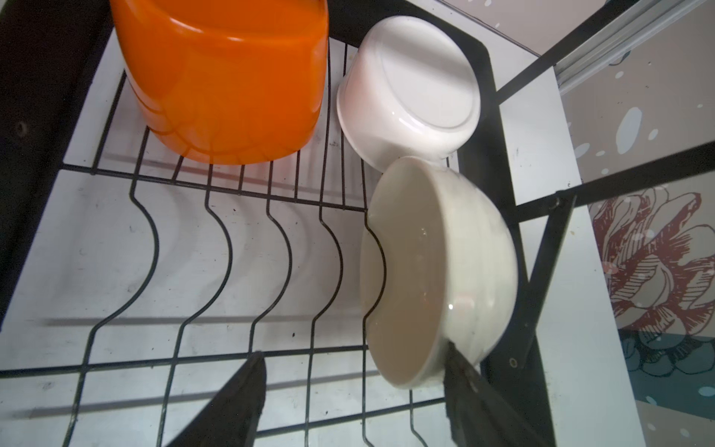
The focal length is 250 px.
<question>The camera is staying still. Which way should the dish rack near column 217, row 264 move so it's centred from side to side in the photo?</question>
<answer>Right</answer>
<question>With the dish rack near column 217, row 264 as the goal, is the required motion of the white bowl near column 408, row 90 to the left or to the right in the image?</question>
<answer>Left</answer>
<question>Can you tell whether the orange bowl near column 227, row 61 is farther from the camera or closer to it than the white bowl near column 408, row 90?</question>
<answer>Closer</answer>
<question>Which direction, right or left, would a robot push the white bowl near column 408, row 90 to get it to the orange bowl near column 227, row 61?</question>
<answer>Left</answer>
